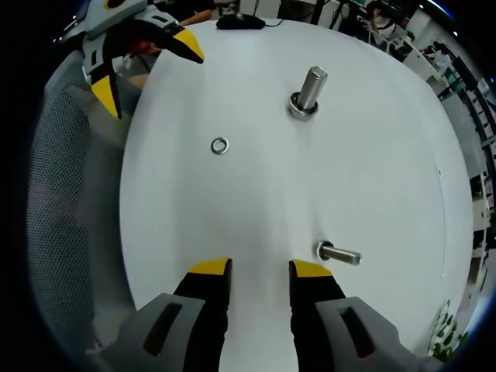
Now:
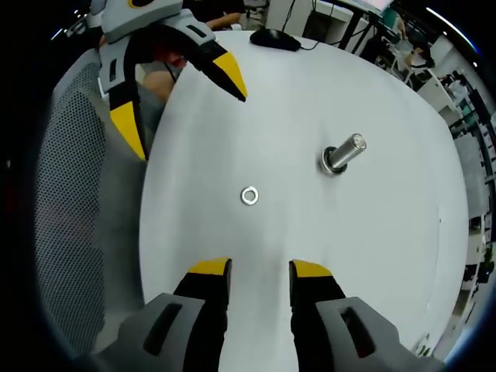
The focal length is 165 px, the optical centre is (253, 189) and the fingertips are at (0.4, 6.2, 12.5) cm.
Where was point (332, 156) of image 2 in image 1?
[300, 99]
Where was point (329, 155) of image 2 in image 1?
[297, 100]
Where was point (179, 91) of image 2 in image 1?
[153, 76]
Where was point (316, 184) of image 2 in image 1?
[288, 128]
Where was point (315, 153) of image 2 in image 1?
[283, 100]
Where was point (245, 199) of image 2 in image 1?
[216, 149]
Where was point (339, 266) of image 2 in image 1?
[332, 221]
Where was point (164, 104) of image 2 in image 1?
[141, 89]
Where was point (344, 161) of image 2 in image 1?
[312, 98]
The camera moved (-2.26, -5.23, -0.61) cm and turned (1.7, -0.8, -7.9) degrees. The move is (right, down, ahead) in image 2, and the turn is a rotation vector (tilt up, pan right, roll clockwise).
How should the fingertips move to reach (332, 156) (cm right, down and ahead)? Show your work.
Same point in image 1: (300, 99)
Lens distortion: too large to triangulate
Estimated depth ≈ 16.6 cm
Right of the camera ≈ 8.8 cm
Down from the camera ≈ -3.7 cm
From the fingertips = (right, down, depth) − fingertips = (8.8, -3.7, 16.6) − (0.4, 6.2, 12.5) = (8.4, -9.9, 4.1) cm
Would the fingertips close on that exact spot? no
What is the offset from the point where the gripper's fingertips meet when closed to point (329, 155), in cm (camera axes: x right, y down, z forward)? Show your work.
Same point in image 1: (297, 100)
Lens distortion: too large to triangulate
Estimated depth ≈ 17.4 cm
Right of the camera ≈ 8.8 cm
Down from the camera ≈ -3.9 cm
From the fingertips = (right, down, depth) − fingertips = (8.8, -3.9, 17.4) − (0.4, 6.2, 12.5) = (8.4, -10.1, 4.9) cm
Would the fingertips close on that exact spot? no
